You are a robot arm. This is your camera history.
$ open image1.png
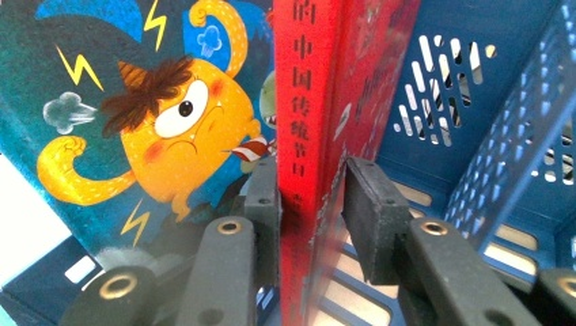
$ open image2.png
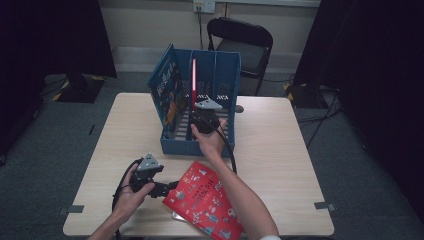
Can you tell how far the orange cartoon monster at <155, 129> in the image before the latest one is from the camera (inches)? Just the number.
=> 5.7
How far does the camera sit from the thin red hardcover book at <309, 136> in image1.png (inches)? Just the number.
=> 2.8
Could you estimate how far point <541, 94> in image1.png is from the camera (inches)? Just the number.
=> 4.9
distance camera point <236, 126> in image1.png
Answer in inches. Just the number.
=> 7.3
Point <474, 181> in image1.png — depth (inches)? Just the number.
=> 7.1
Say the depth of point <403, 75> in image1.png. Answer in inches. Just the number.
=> 9.1
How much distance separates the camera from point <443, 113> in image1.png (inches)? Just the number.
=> 9.1
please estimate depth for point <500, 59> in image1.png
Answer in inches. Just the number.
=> 7.4
